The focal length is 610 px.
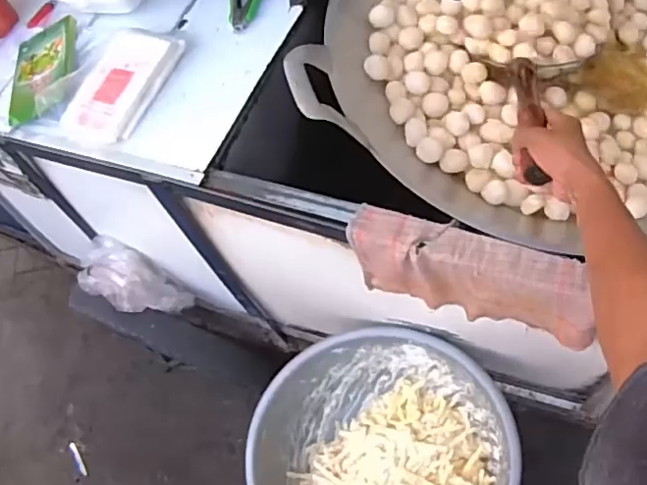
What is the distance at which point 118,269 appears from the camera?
3.646 ft

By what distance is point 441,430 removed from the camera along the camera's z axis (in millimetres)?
987

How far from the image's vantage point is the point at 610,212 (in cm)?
48.2

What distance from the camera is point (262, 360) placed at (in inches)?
47.59

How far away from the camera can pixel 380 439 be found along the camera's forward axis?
990 millimetres

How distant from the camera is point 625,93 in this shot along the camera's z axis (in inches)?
32.00

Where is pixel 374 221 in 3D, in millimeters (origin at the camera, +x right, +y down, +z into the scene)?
(56, -23, 664)

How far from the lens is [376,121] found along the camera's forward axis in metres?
0.788

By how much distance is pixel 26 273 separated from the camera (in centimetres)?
204.1

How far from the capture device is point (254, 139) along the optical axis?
2.755 feet

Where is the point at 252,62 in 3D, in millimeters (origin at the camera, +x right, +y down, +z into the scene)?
(-105, -255, 829)
